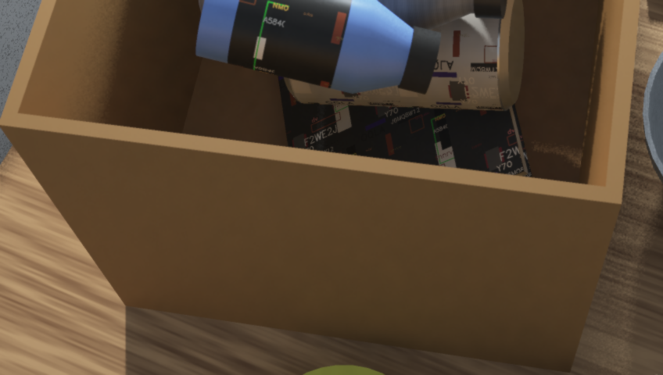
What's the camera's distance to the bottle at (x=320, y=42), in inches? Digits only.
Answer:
21.0
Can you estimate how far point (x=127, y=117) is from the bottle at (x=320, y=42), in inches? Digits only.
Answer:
6.0
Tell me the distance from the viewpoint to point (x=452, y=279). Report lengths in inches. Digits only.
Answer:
22.2
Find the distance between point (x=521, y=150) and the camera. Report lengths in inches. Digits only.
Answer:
25.0
